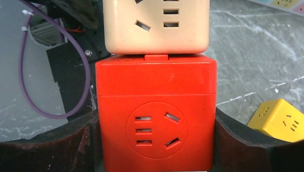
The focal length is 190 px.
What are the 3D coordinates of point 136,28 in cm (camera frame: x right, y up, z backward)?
(-0.8, 2.9, -9.7)

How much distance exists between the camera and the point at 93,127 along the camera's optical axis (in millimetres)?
94

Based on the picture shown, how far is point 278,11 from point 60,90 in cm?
43.8

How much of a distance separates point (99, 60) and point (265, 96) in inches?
12.27

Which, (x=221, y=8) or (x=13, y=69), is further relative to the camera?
(x=13, y=69)

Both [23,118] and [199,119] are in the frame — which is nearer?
[199,119]

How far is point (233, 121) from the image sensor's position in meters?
0.09

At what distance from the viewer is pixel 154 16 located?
95 mm

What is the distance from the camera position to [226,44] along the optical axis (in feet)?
1.13

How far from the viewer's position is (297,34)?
33.2 cm

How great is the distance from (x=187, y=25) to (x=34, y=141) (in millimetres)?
81

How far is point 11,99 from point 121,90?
378mm

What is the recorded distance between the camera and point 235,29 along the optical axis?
1.133ft

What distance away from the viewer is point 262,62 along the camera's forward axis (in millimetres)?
335

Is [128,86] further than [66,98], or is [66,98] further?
[66,98]

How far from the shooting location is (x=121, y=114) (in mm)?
96

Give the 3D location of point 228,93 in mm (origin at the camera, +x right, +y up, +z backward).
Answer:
(141, -13, -338)
